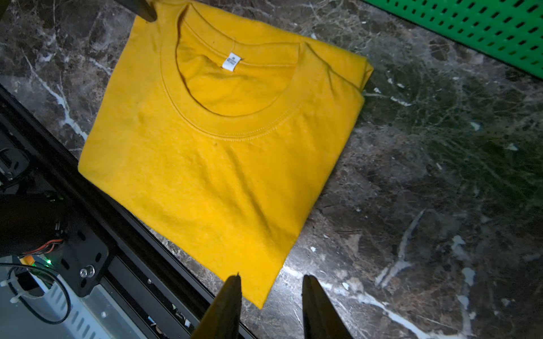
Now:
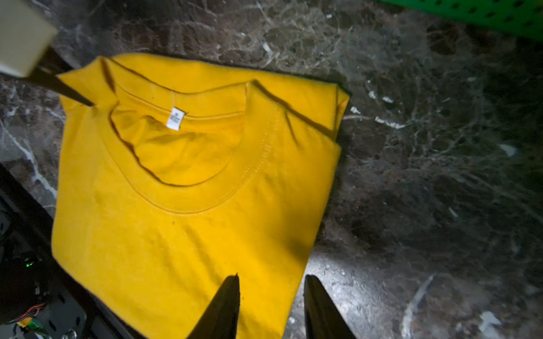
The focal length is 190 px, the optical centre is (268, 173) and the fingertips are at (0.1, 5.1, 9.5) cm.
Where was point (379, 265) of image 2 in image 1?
[386, 204]
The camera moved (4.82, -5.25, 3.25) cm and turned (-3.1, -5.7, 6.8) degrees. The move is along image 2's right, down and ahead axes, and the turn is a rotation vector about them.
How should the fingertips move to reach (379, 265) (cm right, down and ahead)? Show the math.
Match in image 1: (386, 204)
Lens distortion: small
Without the rotation = (386, 204) rotated by (3.1, 5.7, -6.8) degrees = (416, 179)
Disparity in y = 179 − 265 = -86 px
Pixels from centre = 179 − 173 = 6 px
Depth = (focal length × move down − pixels from centre × move ahead) ÷ disparity = (190 × (-5.25) − 6 × 3.25) ÷ (-86) = (-997.5 − 19.5) ÷ (-86) = -1017 ÷ (-86) = 11.8 cm
Right of the camera ≈ 6.9 cm
Down from the camera ≈ 5.4 cm
From the fingertips = (right, down, depth) − fingertips = (6.9, 5.4, 11.8) − (0.1, 5.1, 9.5) = (6.8, 0.3, 2.3) cm
Between the fingers? no
